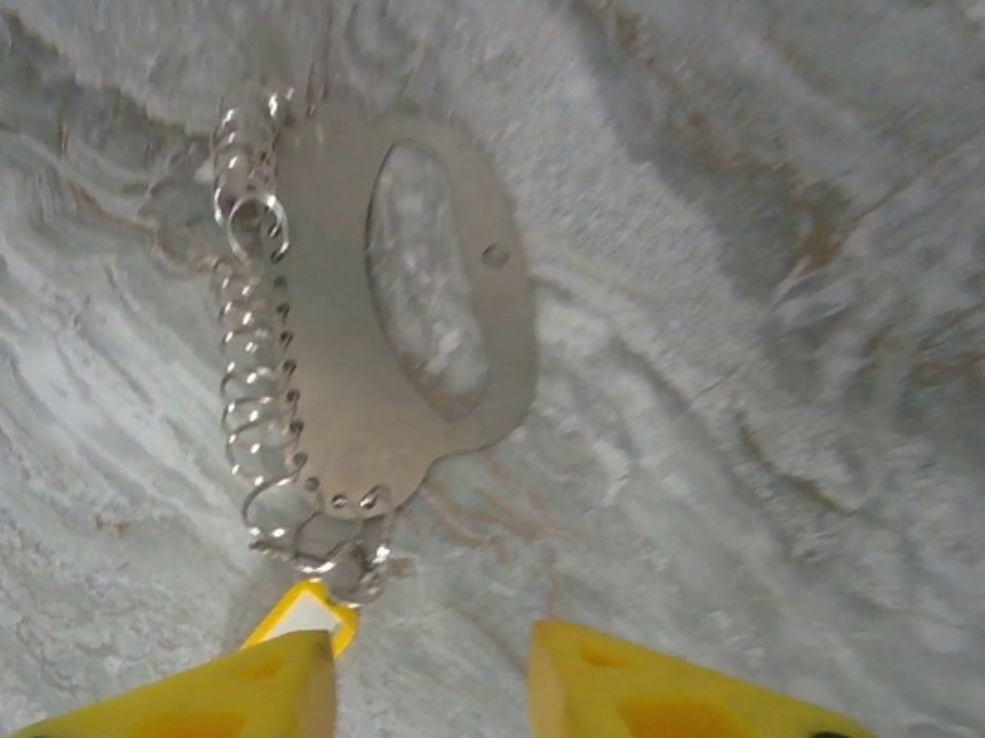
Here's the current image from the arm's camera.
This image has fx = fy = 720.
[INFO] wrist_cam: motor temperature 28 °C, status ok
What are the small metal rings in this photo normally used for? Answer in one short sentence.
Rings like these are normally used to hold keys or tags together.

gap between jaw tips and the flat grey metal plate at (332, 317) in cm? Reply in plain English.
Straight-line range from the fingertips to the flat grey metal plate at (332, 317): 15.2 cm.

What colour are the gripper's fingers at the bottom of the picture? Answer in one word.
Yellow

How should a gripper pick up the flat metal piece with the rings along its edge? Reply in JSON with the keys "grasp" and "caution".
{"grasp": "Grip the solid rim beside the large oval opening", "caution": "Lift slowly, as the loose rings may swing or snag"}

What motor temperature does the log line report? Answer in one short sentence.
The log reports a motor temperature of 28 °C.

